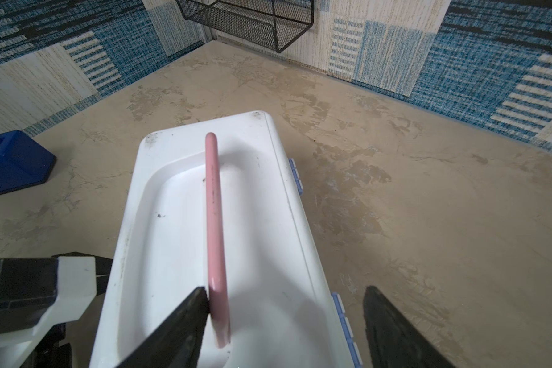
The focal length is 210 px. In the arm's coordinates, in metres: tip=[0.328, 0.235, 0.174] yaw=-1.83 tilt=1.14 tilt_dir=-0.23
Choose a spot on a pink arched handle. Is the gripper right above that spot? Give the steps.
Pink arched handle: at (213, 208)
Spot straight below the gripper: (287, 314)
Error right in the image ≈ -0.038 m
Error up in the image ≈ 0.043 m
Image right, in the arm's axes = (cos(yaw), sin(yaw)) = (cos(-1.83), sin(-1.83)) = (-0.256, -0.967)
Image up, in the arm's axes = (-sin(yaw), cos(yaw)) = (0.967, -0.256)
Move = error right × image right + error up × image up = -0.038 × (-0.256, -0.967) + 0.043 × (0.967, -0.256) = (0.051, 0.026) m
Target = tip + move = (0.328, 0.235) + (0.051, 0.026) = (0.379, 0.261) m
Length of the move = √(0.051² + 0.026²) = 0.057 m
Lined up (within 0.02 m)? 0.057 ≥ 0.02, so no
